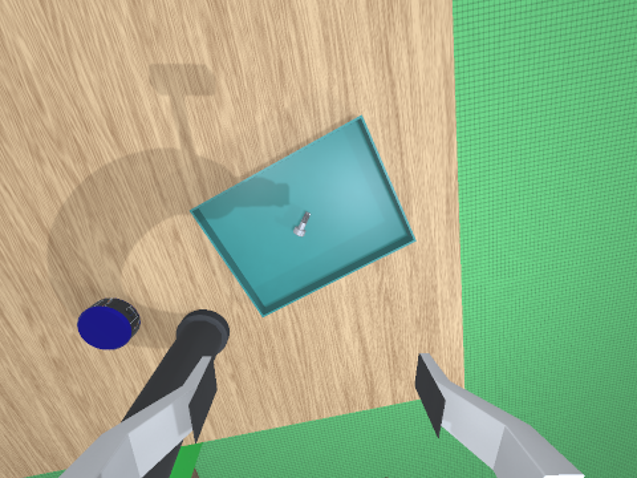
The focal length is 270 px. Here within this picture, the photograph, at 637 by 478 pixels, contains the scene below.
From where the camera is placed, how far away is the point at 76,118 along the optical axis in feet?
1.233

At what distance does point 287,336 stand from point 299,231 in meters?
0.215

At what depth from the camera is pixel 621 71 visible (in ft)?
3.891

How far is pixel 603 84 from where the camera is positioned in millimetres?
1198

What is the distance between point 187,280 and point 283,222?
0.646ft

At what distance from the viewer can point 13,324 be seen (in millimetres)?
466

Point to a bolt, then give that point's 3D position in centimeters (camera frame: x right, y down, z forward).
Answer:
(301, 226), at (-2.6, -2.0, 42.7)

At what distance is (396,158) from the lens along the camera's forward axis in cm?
42.2

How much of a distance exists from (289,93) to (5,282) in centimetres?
55.9

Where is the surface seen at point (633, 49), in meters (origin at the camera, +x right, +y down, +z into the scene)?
(1.378, -0.827, 1.163)

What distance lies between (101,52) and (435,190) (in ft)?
1.720

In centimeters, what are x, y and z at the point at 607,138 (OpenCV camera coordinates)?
(137.5, -47.7, 127.4)

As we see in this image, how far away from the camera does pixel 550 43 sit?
3.719 ft

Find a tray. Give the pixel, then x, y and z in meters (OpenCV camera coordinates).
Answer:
[333, 226], at (0.026, -0.021, 0.446)

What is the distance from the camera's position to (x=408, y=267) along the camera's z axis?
18.93 inches

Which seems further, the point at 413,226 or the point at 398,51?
the point at 413,226

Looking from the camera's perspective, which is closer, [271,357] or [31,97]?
[31,97]

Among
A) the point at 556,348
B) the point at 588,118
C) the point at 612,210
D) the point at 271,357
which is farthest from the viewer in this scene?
the point at 556,348

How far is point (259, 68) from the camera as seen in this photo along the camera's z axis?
37.2cm

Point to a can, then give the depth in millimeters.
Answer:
(109, 323), 438 millimeters
